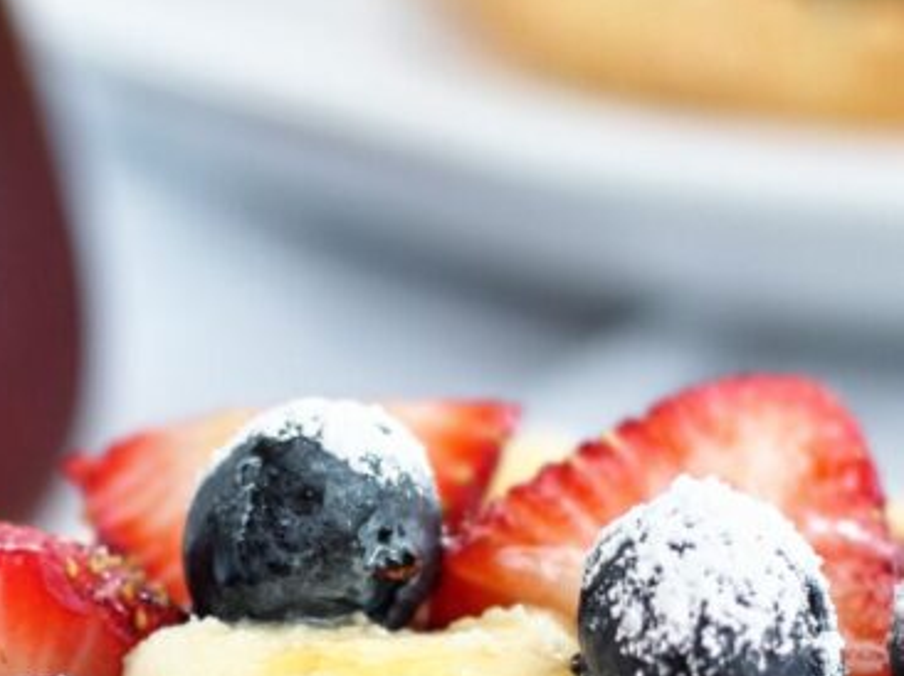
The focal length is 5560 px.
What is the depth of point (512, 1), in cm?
59.4
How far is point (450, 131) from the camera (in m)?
0.56
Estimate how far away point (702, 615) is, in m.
0.33
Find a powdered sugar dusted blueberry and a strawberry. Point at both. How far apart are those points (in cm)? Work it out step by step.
Powdered sugar dusted blueberry: pixel (710, 620), depth ≈ 33.0 cm
Strawberry: pixel (184, 455), depth ≈ 37.5 cm
Difference across the image ≈ 3.2 cm
Depth difference = 37.5 − 33.0 = 4.5 cm
Distance = √(difference across the image² + depth difference²) = √(3.2² + 4.5²) = 5.5 cm
